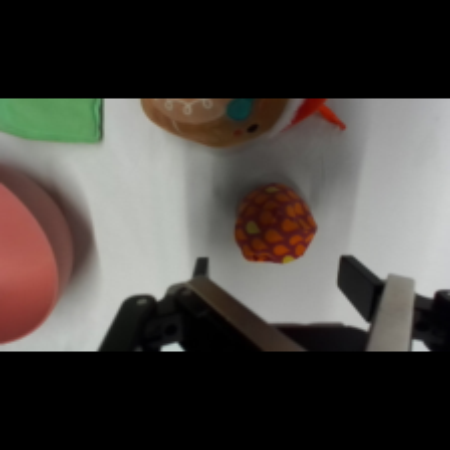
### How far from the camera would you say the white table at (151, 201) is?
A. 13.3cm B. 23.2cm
B.

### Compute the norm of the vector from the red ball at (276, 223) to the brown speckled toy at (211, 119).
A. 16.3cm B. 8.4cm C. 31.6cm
B.

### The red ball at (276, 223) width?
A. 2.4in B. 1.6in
A.

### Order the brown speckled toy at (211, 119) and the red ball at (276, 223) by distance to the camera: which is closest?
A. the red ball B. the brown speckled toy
B.

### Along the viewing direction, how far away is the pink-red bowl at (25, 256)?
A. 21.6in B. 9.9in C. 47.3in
B.

